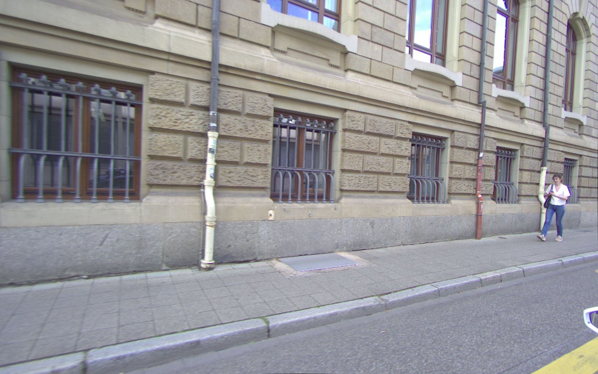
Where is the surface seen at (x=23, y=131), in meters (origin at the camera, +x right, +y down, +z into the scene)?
(-3.49, -0.70, 3.85)

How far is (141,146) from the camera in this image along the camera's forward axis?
14.5ft

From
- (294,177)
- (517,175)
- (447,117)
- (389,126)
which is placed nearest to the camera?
(294,177)

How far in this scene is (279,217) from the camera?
5.37 m

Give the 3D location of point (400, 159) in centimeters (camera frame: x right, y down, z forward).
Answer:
(223, -64, 689)

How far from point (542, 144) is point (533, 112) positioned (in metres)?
1.05

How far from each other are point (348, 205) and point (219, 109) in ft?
9.76

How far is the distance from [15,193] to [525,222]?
1238 centimetres

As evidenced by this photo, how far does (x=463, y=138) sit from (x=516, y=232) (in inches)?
135

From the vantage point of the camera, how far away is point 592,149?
12381mm

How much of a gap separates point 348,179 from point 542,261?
13.7ft

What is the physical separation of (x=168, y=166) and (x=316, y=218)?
106 inches

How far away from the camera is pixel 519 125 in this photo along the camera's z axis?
9.33 m

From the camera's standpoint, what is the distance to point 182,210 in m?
4.56

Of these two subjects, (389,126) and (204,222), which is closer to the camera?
(204,222)

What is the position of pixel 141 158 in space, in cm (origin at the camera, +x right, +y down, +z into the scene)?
(-231, -43, 444)

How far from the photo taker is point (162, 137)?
443 centimetres

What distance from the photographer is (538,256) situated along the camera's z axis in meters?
6.44

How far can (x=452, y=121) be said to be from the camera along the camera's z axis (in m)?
7.81

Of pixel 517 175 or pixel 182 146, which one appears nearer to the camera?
pixel 182 146

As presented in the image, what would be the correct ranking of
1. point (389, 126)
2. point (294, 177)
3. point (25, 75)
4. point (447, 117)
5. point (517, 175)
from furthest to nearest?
point (517, 175)
point (447, 117)
point (389, 126)
point (294, 177)
point (25, 75)

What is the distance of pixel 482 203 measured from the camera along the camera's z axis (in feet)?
28.1
